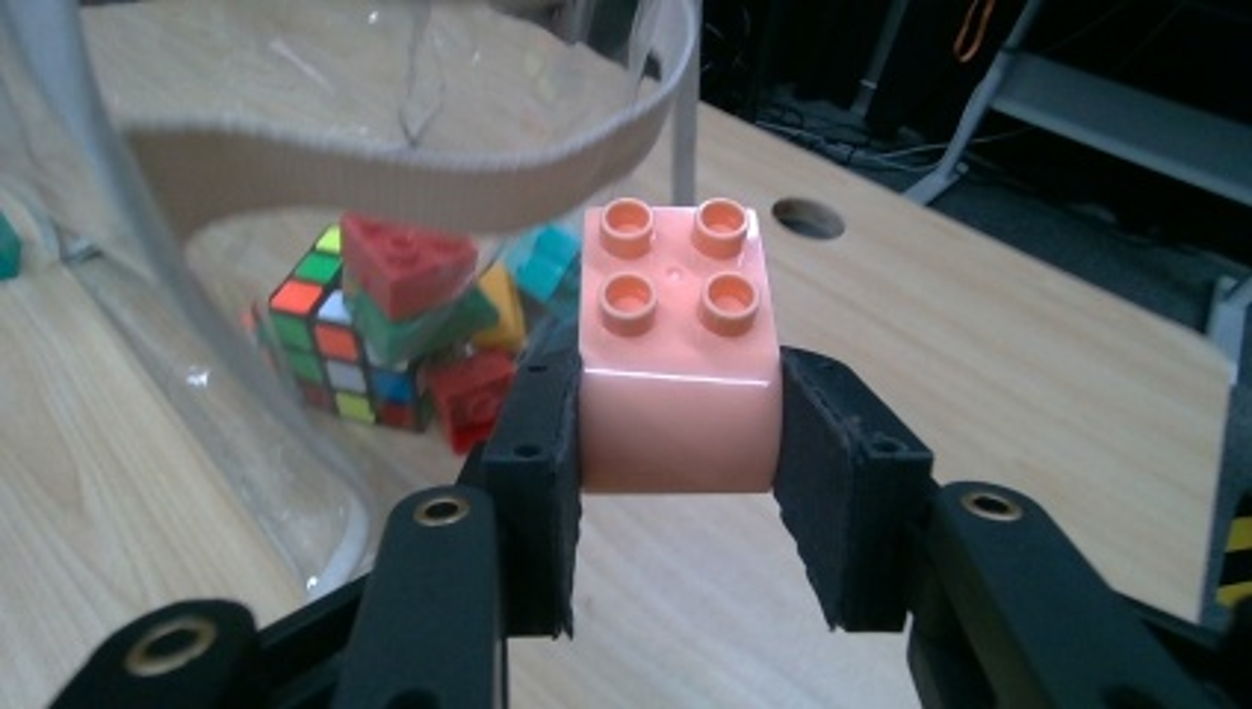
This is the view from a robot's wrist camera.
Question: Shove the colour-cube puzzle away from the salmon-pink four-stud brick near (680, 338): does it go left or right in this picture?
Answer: left

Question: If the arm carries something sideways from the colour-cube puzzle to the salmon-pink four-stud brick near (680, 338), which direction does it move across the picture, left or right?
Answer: right

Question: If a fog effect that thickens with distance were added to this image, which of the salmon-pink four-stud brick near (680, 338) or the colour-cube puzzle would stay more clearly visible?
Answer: the salmon-pink four-stud brick

